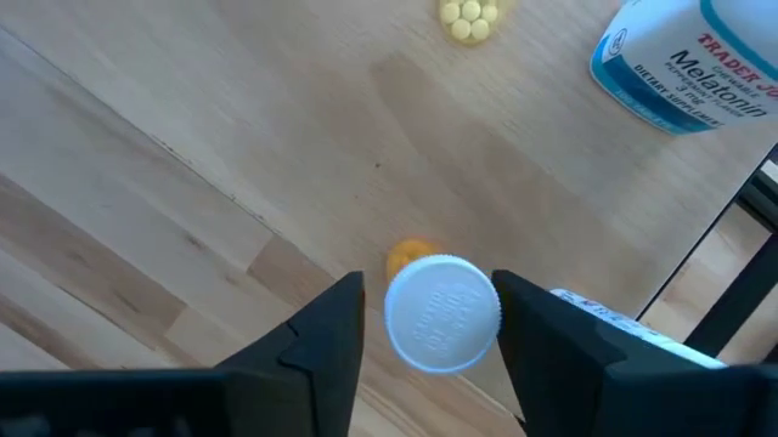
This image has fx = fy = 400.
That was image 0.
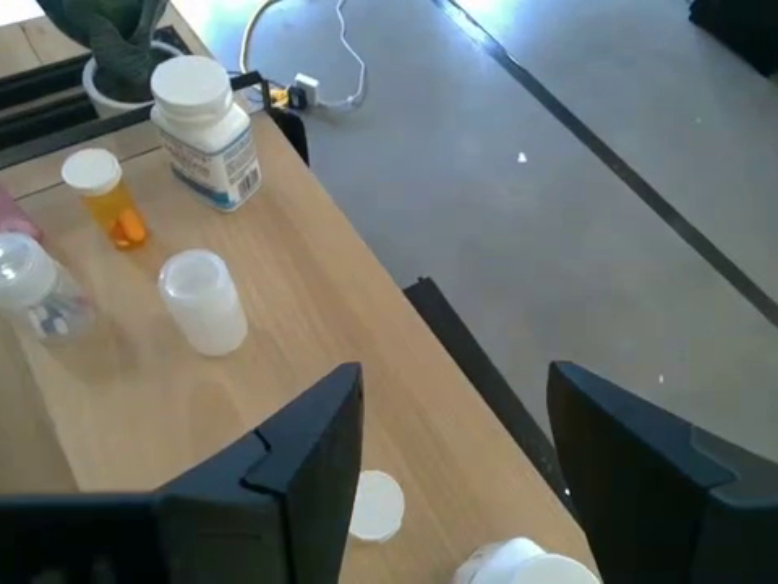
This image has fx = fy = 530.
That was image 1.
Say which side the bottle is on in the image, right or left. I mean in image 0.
right

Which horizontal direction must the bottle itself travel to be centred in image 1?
right

